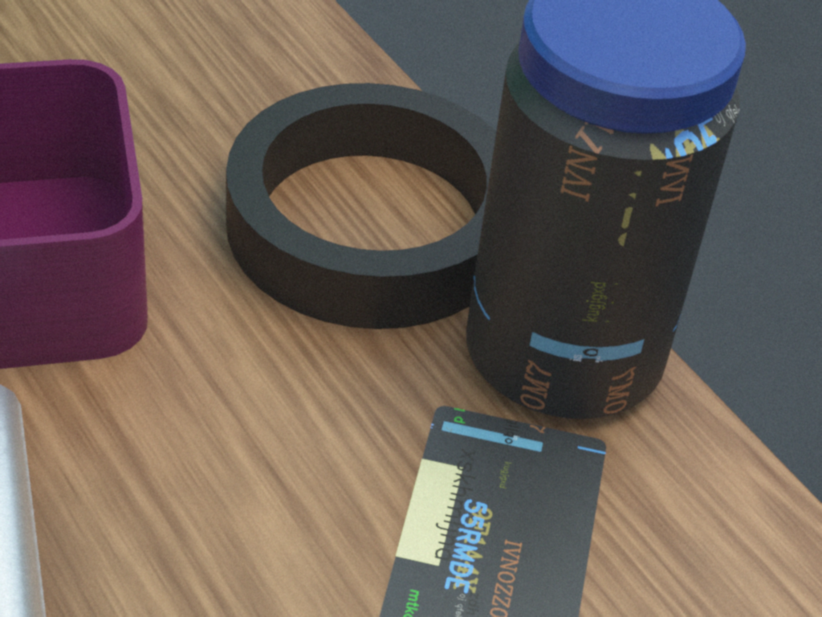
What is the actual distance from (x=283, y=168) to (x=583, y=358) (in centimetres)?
14.7

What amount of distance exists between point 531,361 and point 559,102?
9.3cm

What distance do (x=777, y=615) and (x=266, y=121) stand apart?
9.37 inches

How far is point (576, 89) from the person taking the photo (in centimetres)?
41.3

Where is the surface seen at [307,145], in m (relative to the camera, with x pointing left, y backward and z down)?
(0.037, -0.568, -0.058)

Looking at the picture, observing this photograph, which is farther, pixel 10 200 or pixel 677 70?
pixel 10 200

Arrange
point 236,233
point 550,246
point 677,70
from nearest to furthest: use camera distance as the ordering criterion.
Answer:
point 677,70, point 550,246, point 236,233

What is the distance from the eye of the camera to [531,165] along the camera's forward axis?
0.436m

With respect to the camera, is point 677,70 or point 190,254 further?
point 190,254

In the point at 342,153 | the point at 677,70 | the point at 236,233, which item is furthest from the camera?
the point at 342,153

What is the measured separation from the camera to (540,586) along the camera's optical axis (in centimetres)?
45.3

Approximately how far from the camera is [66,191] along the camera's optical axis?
0.551 metres

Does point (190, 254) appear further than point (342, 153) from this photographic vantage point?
No

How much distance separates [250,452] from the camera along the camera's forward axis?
480 mm

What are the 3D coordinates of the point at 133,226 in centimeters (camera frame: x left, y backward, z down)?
(8.2, -47.4, -2.4)

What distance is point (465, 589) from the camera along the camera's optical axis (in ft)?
1.478

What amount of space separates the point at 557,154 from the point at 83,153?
19.6 cm

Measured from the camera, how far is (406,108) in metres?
0.566

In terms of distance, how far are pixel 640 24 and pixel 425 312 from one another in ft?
0.437

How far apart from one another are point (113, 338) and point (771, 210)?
117.8 cm

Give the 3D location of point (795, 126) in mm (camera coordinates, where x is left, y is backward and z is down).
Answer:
(-405, -1682, -191)

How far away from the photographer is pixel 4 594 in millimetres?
407

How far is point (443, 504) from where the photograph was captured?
47.1 cm
